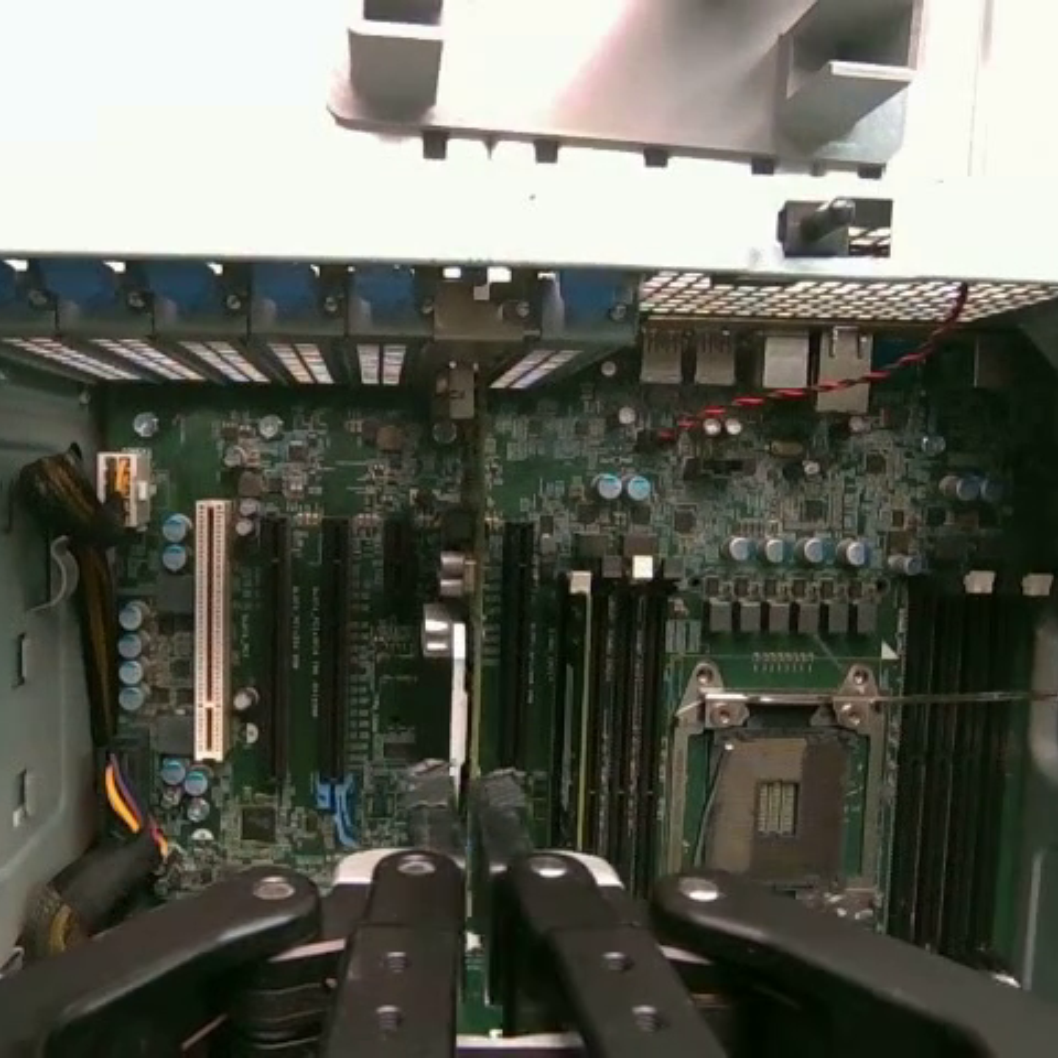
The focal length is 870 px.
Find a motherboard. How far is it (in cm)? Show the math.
Pixel: (642, 596)
Edge pixels: (119, 588), (1014, 653)
Span in pixels = √((1014 - 119)² + (653 - 588)²) = 897 px
Real span ≈ 31.5 cm
Depth = focal length × real span / span in pixels = 870 × 31.5 / 897 = 30.6 cm
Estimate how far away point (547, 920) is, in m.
0.10
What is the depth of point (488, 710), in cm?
30.0
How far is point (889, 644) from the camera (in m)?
0.30
